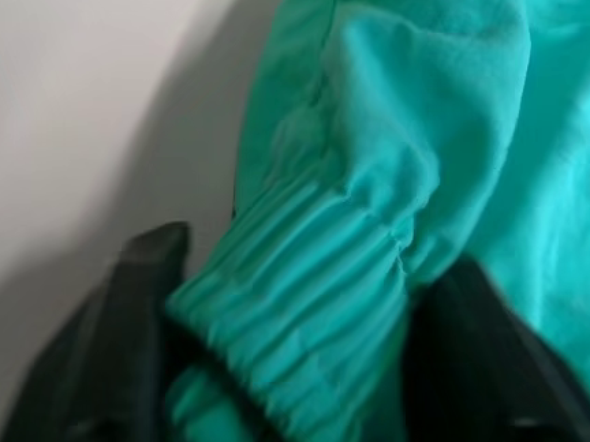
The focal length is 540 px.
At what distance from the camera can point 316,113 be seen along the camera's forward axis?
0.280 feet

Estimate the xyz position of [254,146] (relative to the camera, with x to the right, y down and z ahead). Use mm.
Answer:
(-7, -14, 97)

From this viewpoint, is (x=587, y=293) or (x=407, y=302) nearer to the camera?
(x=407, y=302)

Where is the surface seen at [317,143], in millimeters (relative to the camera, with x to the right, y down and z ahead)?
(3, -12, 81)

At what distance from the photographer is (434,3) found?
0.318ft

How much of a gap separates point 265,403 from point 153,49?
8.1 centimetres

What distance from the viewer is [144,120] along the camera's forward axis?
10.6 cm

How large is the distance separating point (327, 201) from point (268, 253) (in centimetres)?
1.1

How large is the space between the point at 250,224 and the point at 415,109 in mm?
34

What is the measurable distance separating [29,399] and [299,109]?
0.058 m

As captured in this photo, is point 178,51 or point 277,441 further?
point 178,51

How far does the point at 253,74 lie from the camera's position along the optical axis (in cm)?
12.7

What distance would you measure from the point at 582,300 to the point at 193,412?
0.080 m

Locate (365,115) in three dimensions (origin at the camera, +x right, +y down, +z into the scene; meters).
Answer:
(0.010, -0.016, 0.079)

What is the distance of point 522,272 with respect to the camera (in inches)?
3.83

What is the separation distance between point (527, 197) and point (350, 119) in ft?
0.139

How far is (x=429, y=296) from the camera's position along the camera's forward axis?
0.072 meters

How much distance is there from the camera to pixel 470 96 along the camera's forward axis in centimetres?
8.6

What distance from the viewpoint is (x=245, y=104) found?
0.123 meters

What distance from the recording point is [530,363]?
0.218 feet
